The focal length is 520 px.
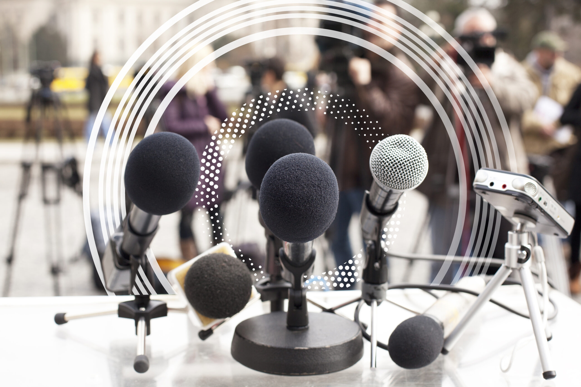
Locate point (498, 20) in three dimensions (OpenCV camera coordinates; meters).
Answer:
(3.49, -2.90, 8.71)

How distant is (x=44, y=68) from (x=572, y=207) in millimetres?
2894

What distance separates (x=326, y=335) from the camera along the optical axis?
75cm

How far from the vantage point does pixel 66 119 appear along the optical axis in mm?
2494

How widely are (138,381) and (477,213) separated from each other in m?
0.73

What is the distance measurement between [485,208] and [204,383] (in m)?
0.67

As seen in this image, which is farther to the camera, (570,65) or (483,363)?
(570,65)

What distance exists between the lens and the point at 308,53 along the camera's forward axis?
1777mm

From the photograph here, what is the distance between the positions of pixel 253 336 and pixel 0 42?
591 cm

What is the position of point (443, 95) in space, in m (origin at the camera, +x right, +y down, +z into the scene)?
(0.37, -0.24, 1.27)

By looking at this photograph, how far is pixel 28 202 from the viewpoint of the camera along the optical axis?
4617 millimetres

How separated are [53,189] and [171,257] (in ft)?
8.93

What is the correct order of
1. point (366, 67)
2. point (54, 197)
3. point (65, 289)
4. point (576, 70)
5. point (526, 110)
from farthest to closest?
point (54, 197), point (576, 70), point (65, 289), point (526, 110), point (366, 67)

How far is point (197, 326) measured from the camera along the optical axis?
0.86 m

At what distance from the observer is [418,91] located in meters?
1.22

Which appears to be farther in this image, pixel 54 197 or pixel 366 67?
pixel 54 197

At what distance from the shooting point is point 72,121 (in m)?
4.97

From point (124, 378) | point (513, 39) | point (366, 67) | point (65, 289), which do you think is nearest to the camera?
point (124, 378)

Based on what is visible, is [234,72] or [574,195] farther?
[234,72]

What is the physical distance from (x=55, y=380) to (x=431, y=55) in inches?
32.6

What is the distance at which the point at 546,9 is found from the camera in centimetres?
855

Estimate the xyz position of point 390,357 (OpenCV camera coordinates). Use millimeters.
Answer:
(141, 232, 734)

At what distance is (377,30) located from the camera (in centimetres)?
93
